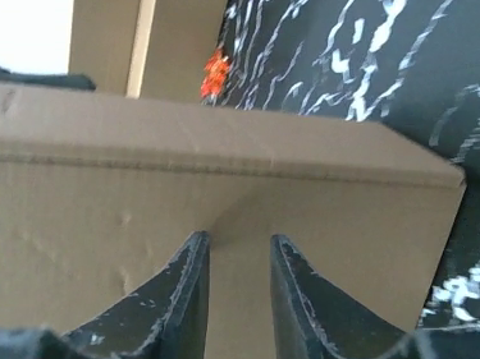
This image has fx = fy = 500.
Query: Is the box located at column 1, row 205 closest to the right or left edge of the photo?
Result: left
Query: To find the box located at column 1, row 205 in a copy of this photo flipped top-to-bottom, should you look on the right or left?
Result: left
